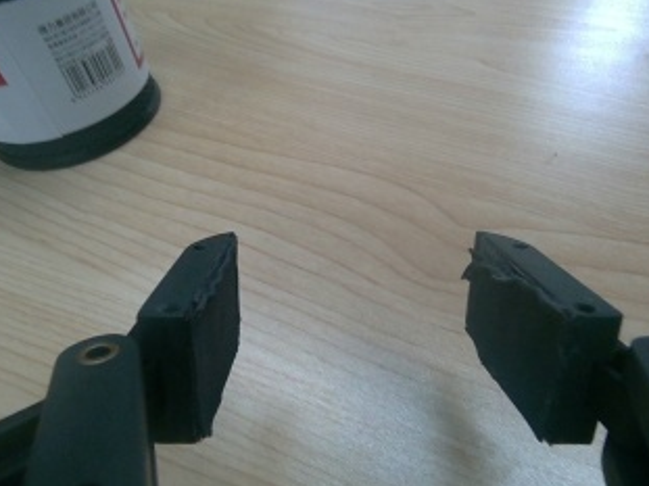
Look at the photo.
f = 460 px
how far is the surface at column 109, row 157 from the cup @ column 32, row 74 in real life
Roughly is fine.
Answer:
4 cm
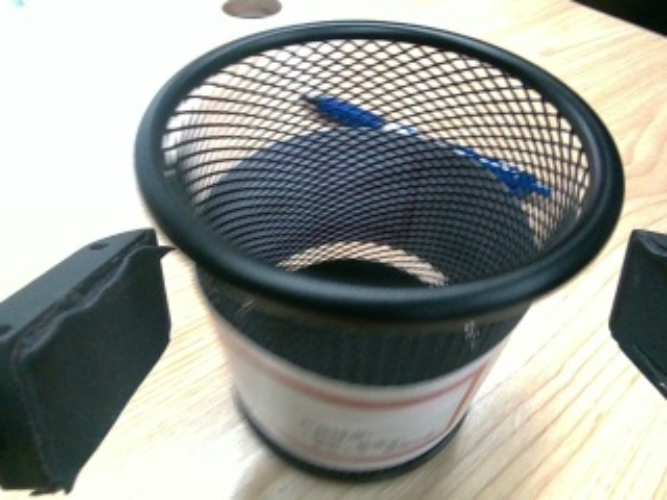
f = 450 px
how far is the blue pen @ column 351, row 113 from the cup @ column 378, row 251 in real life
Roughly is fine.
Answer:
5 cm
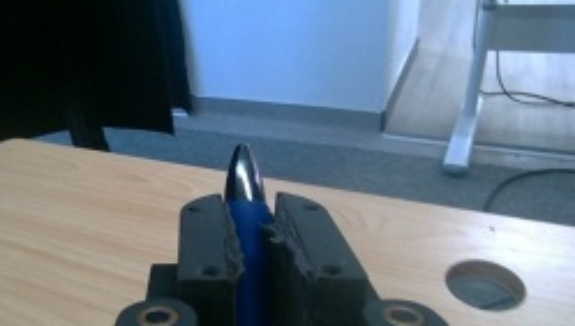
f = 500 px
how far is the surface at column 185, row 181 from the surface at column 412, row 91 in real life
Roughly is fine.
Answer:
182 cm
